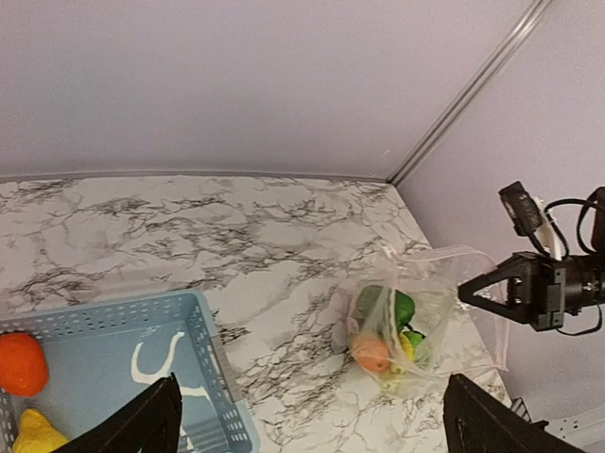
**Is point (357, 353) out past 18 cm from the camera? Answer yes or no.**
yes

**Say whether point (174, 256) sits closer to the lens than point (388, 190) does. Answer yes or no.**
yes

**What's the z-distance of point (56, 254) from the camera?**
37.2 cm, roughly.

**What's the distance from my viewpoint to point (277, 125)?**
60.9 cm from the camera.

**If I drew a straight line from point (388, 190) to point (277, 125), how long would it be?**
Estimated: 41.2 cm.

